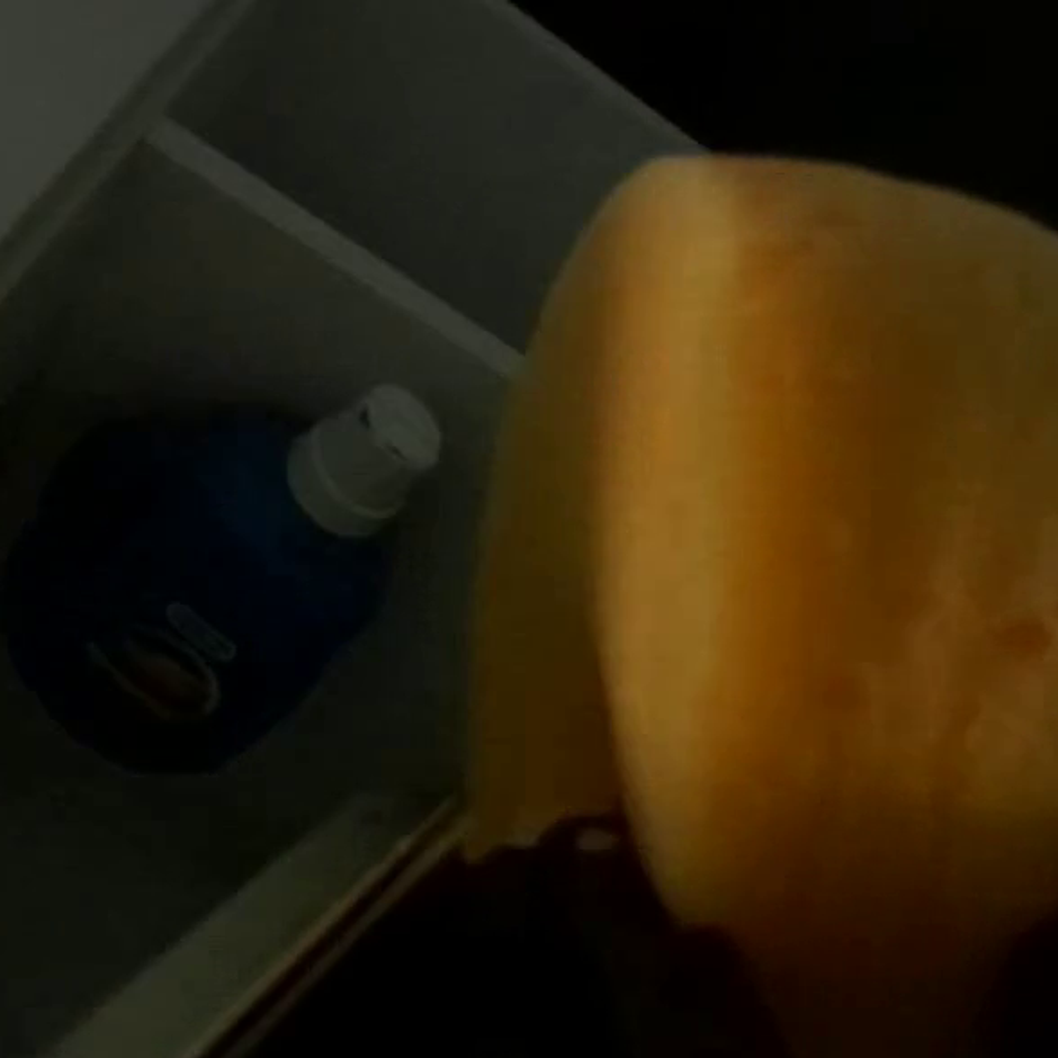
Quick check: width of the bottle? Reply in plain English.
The breadth of the bottle is about 7.9 centimeters.

